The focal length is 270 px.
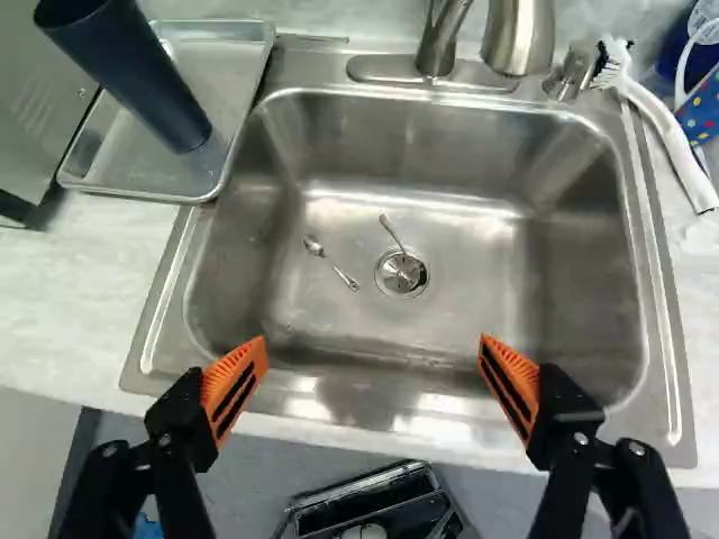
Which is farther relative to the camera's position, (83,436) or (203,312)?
(83,436)

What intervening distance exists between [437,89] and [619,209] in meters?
0.305

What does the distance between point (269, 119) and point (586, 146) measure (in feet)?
1.608

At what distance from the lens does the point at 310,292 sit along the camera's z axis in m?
0.527

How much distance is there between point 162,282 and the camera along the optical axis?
13.09 inches

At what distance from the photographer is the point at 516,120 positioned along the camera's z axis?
1.328 feet

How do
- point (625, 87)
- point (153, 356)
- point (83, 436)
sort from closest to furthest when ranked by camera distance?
point (153, 356), point (625, 87), point (83, 436)

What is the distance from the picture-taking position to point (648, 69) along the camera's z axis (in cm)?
39.3

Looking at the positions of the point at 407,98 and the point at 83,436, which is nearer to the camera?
the point at 407,98

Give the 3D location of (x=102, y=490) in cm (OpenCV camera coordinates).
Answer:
(-8.9, 7.0, 8.6)

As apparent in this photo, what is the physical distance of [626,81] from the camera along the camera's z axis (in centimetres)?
36.6

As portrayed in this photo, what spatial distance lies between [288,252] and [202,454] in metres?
0.449

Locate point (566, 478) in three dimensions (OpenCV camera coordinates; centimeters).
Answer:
(6.7, 6.8, 8.9)

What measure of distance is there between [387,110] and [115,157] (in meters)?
0.414

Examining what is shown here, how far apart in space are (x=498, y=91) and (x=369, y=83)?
19.1 centimetres

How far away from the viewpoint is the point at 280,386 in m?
0.294

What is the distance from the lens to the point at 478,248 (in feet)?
1.782

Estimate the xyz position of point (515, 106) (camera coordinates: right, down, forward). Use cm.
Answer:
(21.3, -25.5, 39.0)

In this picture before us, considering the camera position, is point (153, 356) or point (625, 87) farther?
point (625, 87)

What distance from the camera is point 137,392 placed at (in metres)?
0.297

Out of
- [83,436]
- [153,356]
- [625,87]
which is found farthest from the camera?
[83,436]

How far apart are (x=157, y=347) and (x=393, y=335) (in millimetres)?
354

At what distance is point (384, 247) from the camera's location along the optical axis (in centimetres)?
55.7
